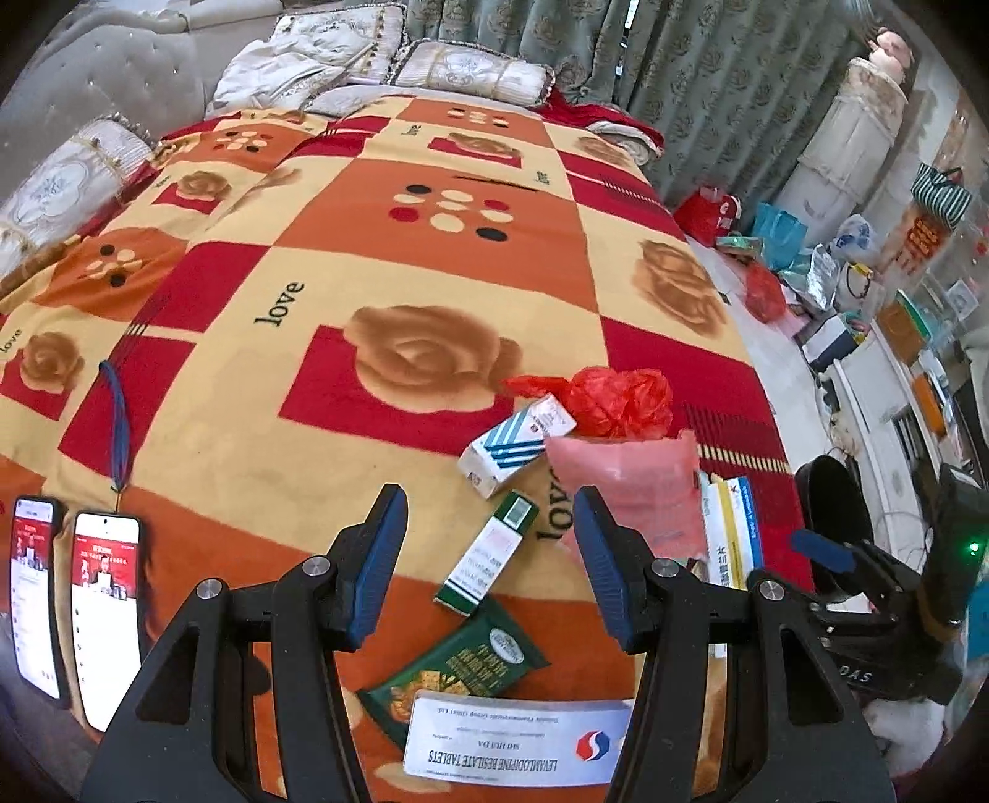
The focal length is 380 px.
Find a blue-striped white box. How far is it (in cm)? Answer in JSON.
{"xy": [512, 447], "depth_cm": 21.6}
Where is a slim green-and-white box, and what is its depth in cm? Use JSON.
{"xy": [486, 553], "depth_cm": 18.6}
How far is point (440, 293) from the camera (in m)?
0.32
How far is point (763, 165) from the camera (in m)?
1.49
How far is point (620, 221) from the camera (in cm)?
49.9
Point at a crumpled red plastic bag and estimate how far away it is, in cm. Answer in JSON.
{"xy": [609, 402], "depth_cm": 23.4}
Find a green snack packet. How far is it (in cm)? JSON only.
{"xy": [457, 666], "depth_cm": 15.8}
